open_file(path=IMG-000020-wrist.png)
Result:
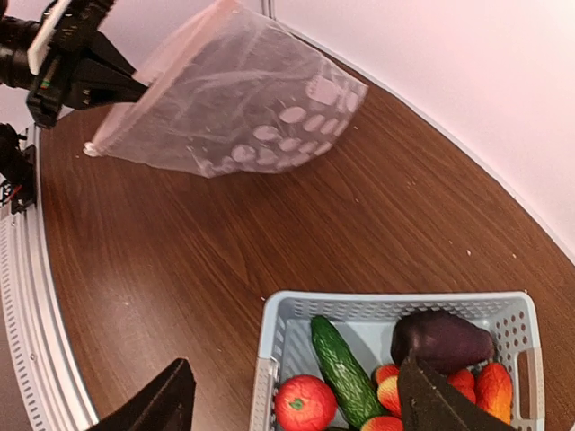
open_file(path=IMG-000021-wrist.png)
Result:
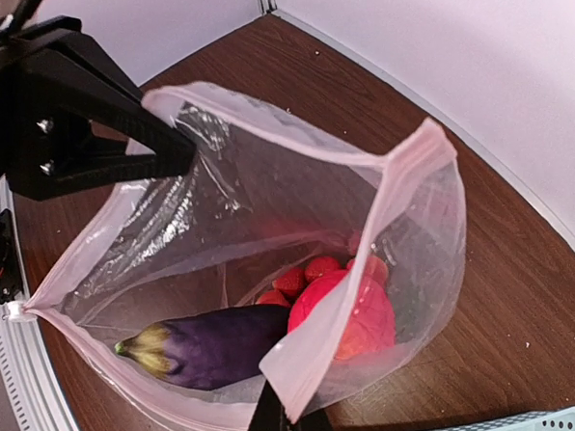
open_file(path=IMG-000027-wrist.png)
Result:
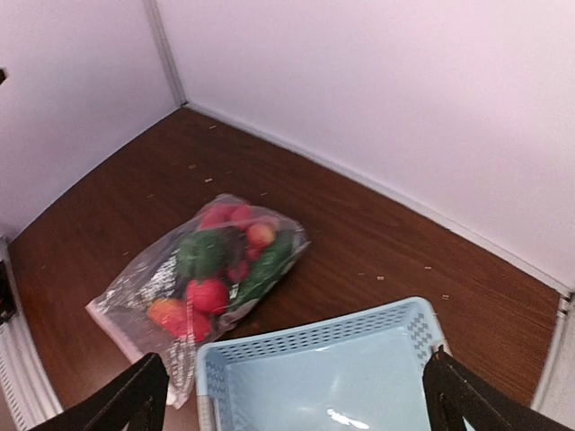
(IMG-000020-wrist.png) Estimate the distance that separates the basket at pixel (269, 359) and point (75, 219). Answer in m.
0.405
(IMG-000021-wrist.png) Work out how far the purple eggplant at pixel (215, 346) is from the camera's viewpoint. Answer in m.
0.165
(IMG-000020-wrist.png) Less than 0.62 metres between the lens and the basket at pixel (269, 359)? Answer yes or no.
Yes.
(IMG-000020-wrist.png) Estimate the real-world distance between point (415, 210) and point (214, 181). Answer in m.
0.303
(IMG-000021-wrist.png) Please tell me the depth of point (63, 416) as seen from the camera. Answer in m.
0.328
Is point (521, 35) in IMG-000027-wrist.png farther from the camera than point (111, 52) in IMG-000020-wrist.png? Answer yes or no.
Yes.
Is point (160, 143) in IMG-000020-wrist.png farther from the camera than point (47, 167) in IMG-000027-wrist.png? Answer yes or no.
No.
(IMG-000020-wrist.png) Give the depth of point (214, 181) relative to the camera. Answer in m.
0.454
